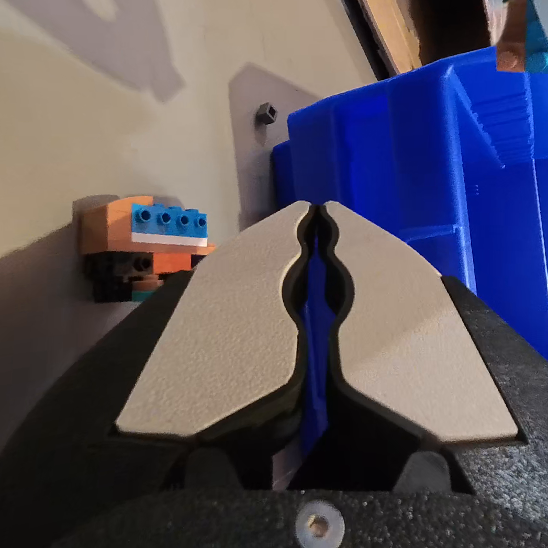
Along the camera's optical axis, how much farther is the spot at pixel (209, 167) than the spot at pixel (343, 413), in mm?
119 mm.

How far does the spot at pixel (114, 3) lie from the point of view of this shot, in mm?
160 mm.

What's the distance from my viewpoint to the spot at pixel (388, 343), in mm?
79 mm.

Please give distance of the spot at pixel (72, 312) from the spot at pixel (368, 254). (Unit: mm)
100 mm.

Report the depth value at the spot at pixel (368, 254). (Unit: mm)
101 mm.

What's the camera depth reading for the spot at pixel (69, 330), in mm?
146 mm.

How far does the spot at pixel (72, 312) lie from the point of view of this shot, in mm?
147 mm.

